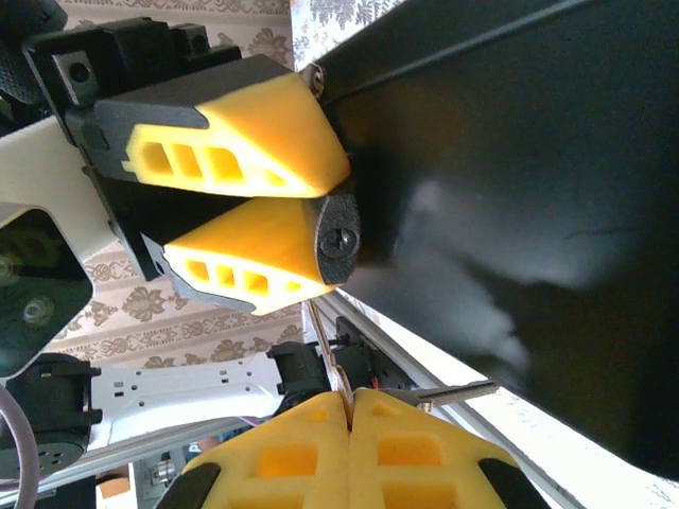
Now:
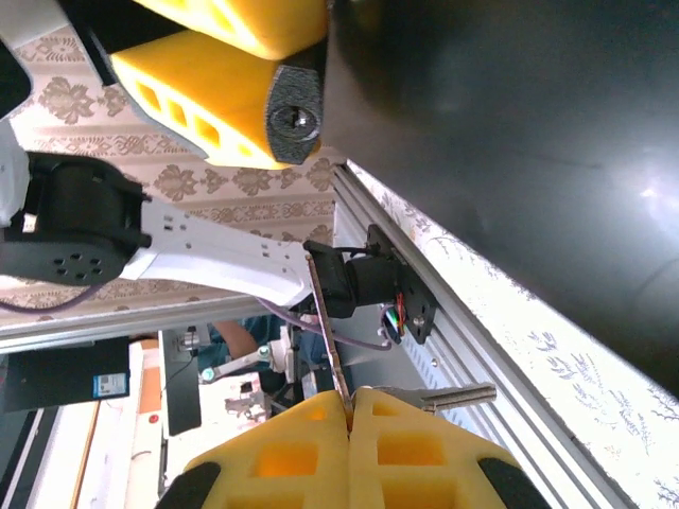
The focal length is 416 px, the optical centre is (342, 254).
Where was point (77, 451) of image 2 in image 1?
out of view
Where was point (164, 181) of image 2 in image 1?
[133, 303]
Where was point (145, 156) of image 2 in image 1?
[113, 282]
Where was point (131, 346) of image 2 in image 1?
[97, 489]
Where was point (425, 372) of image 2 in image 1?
hidden
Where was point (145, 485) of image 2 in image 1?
out of view
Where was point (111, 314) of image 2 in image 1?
hidden
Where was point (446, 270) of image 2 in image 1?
[413, 349]
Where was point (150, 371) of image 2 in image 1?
out of view
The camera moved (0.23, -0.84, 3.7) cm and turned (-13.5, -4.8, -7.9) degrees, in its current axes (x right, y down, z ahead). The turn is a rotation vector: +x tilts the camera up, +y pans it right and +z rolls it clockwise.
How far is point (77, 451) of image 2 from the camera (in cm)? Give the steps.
Match in image 1: out of view, so can't triangulate
Depth ~ 363.8 cm
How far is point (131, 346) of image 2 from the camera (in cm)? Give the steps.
Match in image 1: (97, 489)
Lens distortion: small
With the camera's turn undone = (97, 489) rotated by (13.5, 4.8, 7.9) degrees = (140, 338)
Shift in x = 140 - 131 = 9 px, too small to triangulate
Depth ~ 96.7 cm
